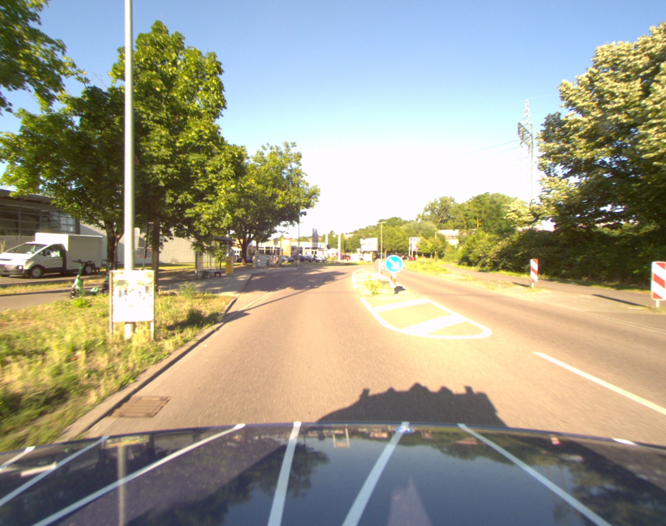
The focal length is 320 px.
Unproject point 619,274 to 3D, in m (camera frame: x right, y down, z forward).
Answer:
(13.50, 0.56, 17.09)

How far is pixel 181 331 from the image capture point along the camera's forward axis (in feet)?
21.0

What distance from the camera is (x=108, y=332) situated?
603cm

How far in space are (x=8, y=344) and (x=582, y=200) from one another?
2146cm

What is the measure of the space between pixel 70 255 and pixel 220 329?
15.8 m

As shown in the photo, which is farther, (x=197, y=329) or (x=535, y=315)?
(x=535, y=315)

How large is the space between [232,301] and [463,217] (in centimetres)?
6790

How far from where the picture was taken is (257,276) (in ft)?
74.1

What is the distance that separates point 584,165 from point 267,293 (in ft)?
59.9

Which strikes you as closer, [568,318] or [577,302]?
[568,318]

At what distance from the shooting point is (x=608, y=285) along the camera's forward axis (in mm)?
15995

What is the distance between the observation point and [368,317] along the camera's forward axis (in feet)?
27.2

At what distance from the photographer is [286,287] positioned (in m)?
16.6

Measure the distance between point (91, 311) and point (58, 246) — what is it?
12772 mm

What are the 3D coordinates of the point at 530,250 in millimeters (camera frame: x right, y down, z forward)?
(12649, -845, 22611)

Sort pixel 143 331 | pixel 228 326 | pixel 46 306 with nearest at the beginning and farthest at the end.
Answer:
1. pixel 143 331
2. pixel 228 326
3. pixel 46 306

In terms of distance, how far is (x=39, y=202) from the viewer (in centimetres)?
1825

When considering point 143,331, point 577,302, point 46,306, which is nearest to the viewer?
point 143,331

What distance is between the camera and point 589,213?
1859 centimetres

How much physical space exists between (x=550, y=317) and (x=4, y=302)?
49.7 ft

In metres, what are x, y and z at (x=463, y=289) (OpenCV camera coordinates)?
(5.83, 1.23, 15.56)

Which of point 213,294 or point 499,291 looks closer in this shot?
point 213,294

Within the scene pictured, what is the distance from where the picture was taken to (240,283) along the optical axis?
16.6 metres
